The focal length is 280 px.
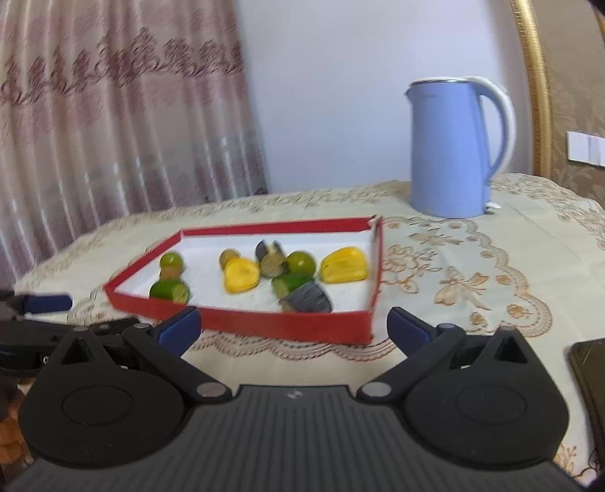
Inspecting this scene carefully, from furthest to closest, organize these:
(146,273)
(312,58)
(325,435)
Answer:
(312,58), (146,273), (325,435)

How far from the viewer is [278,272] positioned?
322mm

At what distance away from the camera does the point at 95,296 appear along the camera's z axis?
0.345m

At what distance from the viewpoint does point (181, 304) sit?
0.243 meters

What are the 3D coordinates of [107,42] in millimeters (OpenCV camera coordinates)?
(-711, -754, 694)

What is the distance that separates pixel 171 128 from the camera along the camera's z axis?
1021mm

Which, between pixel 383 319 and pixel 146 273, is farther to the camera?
pixel 146 273

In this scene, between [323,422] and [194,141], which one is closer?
[323,422]

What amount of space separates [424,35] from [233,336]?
1.102 meters

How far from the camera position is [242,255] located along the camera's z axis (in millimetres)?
394

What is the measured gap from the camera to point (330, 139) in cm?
118.6

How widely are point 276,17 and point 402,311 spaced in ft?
4.677

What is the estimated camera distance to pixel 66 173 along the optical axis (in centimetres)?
73.1

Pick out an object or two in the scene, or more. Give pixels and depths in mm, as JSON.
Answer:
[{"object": "shallow red tray", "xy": [265, 322], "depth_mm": 219}, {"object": "light blue kettle", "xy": [454, 148], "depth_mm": 374}, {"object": "green cucumber chunk", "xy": [170, 290], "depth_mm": 272}]

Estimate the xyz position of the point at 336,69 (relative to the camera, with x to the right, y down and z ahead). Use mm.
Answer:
(178, -718, 1024)

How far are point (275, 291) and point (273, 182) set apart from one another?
1227 mm

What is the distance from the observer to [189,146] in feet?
3.665

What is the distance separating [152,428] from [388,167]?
3.900 feet
